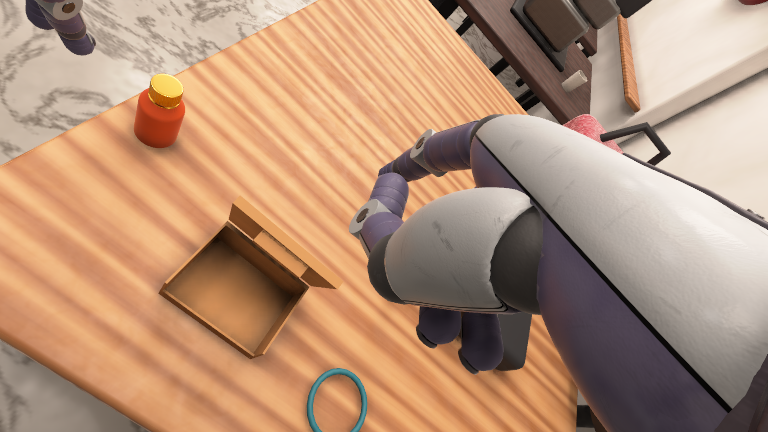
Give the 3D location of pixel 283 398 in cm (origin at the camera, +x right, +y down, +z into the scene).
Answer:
(-15.1, 27.4, 55.6)

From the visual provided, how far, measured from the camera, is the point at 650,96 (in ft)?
6.466

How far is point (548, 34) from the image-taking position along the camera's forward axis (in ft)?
6.376

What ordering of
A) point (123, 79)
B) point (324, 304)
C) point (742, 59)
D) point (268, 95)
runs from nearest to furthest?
1. point (324, 304)
2. point (268, 95)
3. point (123, 79)
4. point (742, 59)

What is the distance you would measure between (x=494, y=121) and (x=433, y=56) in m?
1.244

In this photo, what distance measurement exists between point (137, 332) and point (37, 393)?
0.754 metres

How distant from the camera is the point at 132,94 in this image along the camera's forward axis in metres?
1.353

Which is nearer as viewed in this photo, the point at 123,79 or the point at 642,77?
the point at 123,79

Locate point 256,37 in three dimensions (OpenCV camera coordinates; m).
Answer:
(-0.279, -0.390, 0.810)

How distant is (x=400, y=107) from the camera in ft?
3.356

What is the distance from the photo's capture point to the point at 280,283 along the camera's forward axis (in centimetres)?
60.3

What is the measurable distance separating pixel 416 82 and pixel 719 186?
123.8 cm

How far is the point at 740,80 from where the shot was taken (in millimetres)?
1674

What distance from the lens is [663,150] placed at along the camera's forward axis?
993mm

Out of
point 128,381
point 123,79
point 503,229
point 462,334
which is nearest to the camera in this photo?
point 503,229

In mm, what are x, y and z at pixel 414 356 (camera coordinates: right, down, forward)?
(60, 275, 726)

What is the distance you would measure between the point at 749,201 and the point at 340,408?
1.526 metres

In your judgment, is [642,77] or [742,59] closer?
[742,59]

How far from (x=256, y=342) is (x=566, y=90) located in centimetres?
198.4

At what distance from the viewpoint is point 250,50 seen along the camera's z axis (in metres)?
0.786

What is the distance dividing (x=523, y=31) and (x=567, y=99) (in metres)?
0.421

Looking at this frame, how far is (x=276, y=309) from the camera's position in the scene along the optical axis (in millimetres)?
594

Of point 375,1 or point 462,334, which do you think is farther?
point 375,1
